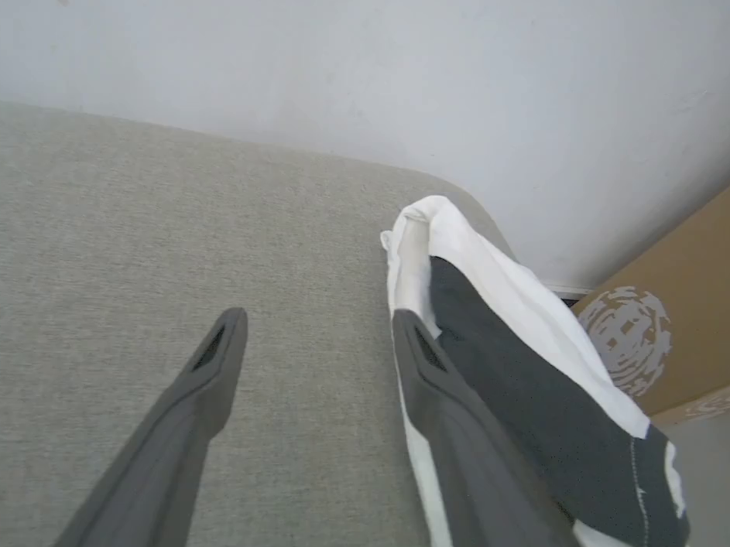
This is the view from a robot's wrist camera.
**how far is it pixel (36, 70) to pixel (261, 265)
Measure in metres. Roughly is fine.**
~0.36 metres

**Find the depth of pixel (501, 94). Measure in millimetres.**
473 millimetres from the camera.

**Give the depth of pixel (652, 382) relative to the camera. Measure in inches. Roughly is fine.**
Its depth is about 26 inches.

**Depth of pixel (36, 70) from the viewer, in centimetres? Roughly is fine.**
I'd estimate 34 centimetres.

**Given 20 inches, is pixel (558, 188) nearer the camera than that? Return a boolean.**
False

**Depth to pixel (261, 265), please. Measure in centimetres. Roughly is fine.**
Its depth is about 23 centimetres.

